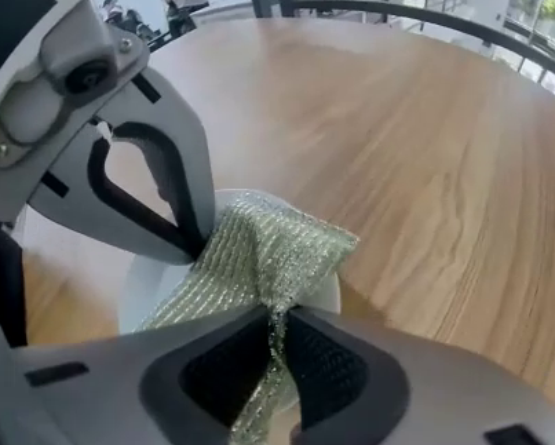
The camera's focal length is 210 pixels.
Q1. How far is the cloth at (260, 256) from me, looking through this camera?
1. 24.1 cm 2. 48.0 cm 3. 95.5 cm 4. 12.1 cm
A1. 4

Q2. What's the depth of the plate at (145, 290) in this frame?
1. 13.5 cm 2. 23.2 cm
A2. 1

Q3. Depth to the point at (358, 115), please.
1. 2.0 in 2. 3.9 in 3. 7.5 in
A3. 3

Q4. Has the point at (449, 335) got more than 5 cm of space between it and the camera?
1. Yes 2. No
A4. 1

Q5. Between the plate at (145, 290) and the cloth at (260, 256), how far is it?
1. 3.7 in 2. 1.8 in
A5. 1

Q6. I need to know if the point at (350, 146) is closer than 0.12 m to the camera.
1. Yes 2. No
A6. 2

